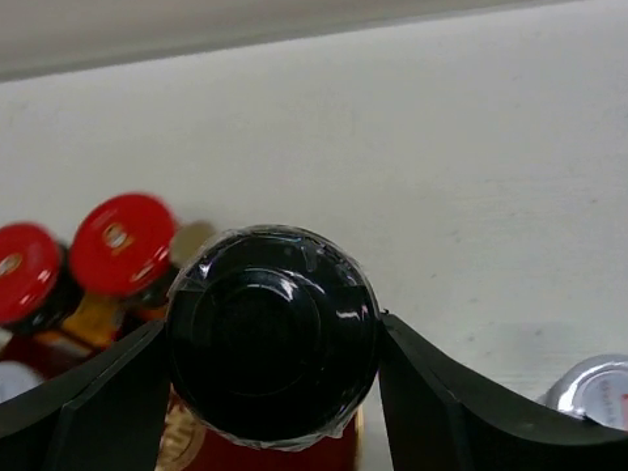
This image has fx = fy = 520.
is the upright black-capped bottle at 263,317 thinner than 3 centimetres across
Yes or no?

No.

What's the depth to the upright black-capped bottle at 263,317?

0.127 metres.

